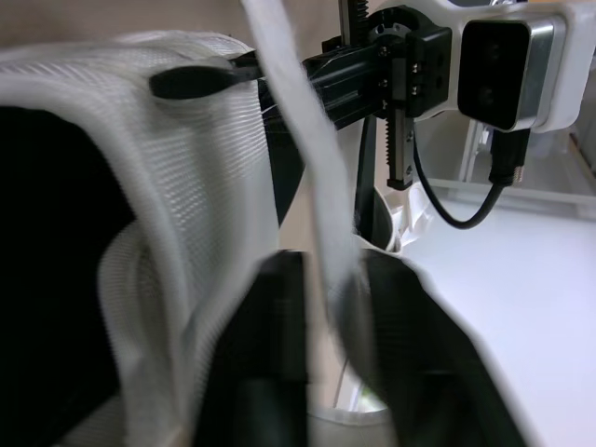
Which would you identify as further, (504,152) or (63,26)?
(504,152)

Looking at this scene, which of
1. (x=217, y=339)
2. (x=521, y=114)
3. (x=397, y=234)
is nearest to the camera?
(x=217, y=339)

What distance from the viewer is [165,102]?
3.30 inches

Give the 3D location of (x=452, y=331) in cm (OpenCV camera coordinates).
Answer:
(2.8, 2.0, 6.6)

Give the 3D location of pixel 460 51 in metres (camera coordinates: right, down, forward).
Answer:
(0.072, -0.077, 0.161)

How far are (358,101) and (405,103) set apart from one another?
2.2 centimetres

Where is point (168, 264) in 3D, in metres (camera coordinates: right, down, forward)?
(-0.028, 0.009, 0.078)

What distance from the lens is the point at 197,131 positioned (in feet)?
0.296

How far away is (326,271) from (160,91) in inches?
2.14

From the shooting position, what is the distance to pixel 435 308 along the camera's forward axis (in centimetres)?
6.9

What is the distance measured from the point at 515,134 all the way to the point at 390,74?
0.203 feet

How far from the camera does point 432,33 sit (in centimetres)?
15.3

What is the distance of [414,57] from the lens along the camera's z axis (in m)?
0.155

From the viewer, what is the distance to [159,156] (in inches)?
3.18

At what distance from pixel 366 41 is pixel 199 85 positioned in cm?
12.0

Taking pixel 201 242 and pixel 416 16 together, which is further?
pixel 416 16

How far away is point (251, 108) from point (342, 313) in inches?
2.51

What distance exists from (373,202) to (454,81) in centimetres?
19.6

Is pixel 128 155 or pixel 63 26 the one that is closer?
pixel 128 155

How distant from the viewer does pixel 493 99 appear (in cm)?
14.9

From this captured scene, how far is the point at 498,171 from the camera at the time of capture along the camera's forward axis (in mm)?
177

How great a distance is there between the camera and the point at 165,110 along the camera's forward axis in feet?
0.275

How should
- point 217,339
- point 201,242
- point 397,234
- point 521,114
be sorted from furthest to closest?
point 397,234
point 521,114
point 201,242
point 217,339
